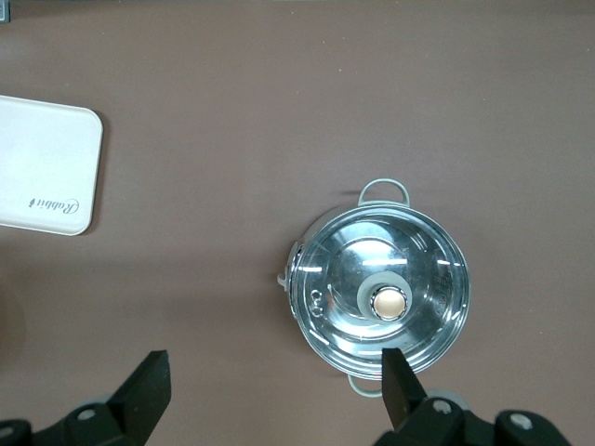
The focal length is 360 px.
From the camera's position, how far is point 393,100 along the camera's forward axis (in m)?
0.60

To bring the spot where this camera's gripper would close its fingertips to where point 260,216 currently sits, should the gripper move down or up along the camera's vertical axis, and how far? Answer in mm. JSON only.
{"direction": "up", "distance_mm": 73}

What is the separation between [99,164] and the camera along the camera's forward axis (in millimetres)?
620

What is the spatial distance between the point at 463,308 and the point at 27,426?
0.49 meters

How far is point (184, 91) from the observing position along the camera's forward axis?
0.61 metres

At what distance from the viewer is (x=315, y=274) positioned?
0.54m

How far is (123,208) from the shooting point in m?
0.62

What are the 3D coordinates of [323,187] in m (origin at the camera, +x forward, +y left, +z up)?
(0.614, -0.041, 0.063)

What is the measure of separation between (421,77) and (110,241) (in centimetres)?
60.4

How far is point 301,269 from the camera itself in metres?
0.50

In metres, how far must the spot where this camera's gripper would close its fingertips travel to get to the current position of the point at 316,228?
0.39

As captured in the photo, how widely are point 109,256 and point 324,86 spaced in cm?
47.6

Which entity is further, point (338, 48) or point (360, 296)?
point (338, 48)

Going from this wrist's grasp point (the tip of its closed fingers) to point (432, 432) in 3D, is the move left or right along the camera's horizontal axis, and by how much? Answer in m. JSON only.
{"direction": "right", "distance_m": 0.046}

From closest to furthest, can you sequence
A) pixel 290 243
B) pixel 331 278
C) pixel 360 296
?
1. pixel 360 296
2. pixel 331 278
3. pixel 290 243

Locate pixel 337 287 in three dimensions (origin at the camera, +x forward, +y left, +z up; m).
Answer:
(0.582, -0.060, -0.102)

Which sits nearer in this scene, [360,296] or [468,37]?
[360,296]

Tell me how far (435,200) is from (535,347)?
31.2 cm

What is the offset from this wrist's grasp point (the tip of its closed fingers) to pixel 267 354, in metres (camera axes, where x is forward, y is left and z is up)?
(0.467, 0.046, -0.169)

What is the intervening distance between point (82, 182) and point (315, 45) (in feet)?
1.52

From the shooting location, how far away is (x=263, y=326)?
62.9 centimetres

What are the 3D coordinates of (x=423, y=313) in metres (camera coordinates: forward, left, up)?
(0.539, -0.186, -0.134)

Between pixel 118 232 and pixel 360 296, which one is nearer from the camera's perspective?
pixel 360 296

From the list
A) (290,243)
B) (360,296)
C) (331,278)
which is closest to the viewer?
(360,296)

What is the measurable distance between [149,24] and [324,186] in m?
0.41

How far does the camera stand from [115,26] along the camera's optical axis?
1.997ft

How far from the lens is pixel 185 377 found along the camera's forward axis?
636 mm
